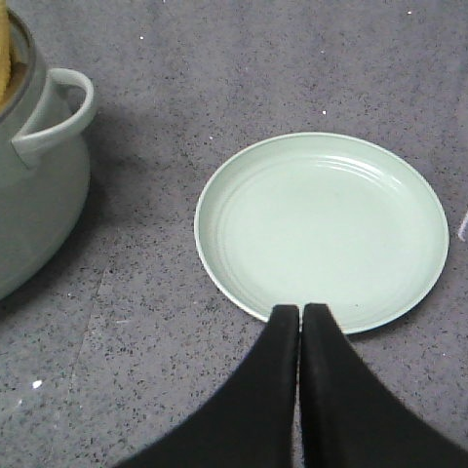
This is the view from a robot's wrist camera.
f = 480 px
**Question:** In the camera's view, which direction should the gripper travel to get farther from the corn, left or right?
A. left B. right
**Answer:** B. right

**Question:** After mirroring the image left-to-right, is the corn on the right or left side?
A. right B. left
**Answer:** A. right

